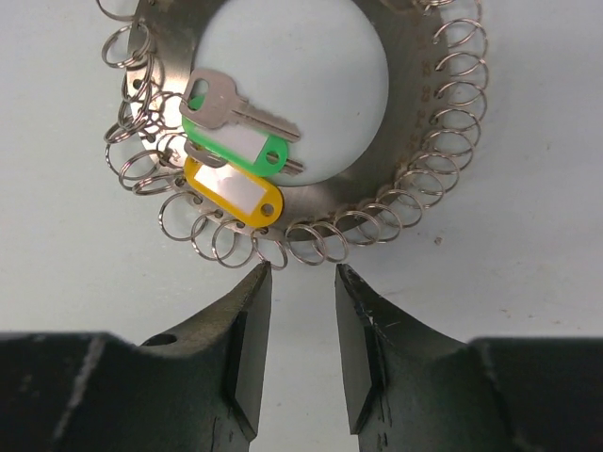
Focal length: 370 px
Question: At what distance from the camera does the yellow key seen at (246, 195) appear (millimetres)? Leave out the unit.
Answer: 169

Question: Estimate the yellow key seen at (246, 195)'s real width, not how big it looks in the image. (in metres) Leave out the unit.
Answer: 0.020

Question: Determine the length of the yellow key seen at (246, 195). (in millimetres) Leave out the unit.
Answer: 49

